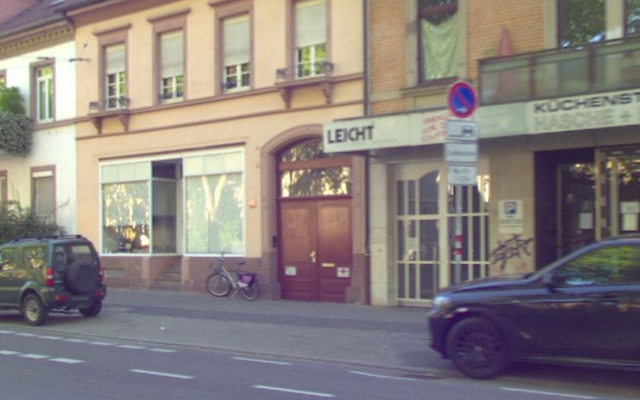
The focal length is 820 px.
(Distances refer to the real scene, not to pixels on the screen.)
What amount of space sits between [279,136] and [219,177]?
2.18 meters

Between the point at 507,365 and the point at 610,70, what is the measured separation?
769 cm

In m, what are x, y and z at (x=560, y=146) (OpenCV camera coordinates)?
(4.55, -0.99, 16.26)

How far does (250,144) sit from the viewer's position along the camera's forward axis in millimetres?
20622

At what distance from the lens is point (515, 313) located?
9.84 m

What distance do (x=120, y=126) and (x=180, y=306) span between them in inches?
258

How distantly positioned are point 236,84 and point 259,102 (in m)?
5.80

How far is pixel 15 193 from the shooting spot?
26.3 m

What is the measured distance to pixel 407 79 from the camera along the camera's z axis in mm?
18200

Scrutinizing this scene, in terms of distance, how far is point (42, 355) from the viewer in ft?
39.1

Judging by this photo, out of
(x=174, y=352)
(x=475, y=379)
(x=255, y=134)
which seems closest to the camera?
(x=475, y=379)

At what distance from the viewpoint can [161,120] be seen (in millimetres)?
22486

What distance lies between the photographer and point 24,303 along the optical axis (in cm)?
1574

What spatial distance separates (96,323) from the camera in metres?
16.5

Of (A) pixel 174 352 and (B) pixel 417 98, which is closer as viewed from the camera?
(A) pixel 174 352

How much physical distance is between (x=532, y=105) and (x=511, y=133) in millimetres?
575

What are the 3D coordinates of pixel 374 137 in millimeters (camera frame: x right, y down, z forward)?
(1058, -1197, 16446)

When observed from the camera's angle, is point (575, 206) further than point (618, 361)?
Yes

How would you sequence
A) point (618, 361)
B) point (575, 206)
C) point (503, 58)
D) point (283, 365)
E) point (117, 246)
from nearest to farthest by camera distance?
point (618, 361), point (283, 365), point (503, 58), point (575, 206), point (117, 246)

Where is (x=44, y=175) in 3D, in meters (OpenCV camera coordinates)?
(-8.78, -0.75, 25.37)

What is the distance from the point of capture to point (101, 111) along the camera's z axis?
2383cm

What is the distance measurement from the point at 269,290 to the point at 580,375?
35.4 feet

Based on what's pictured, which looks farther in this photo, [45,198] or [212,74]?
[45,198]
